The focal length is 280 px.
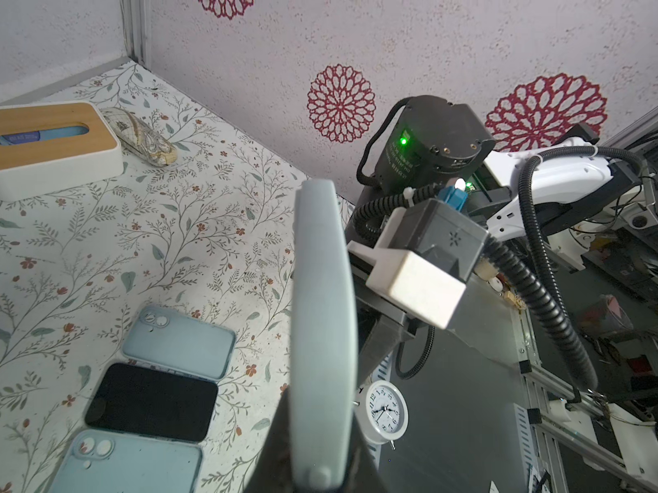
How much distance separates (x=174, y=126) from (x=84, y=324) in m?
0.44

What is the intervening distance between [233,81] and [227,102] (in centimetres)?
6.0

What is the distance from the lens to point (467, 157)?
0.18 metres

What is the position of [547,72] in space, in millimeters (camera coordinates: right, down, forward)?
(402, -302, 533)

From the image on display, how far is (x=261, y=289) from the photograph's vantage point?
0.52m

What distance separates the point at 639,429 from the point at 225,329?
1.04m

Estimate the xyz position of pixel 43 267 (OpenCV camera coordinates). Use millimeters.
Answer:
(-414, 28, 378)

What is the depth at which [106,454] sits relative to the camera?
0.32 m

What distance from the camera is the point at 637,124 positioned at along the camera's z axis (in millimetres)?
545

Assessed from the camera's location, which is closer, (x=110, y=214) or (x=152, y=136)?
(x=110, y=214)

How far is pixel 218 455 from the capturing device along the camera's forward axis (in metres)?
0.37

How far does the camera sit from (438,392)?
0.59 meters

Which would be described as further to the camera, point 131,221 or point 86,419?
point 131,221

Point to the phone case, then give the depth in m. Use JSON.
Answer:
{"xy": [321, 299], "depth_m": 0.064}

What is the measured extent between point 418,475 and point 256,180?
2.075ft

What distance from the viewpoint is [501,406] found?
659 mm

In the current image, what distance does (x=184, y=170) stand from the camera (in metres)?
0.57

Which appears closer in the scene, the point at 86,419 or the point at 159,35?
the point at 86,419
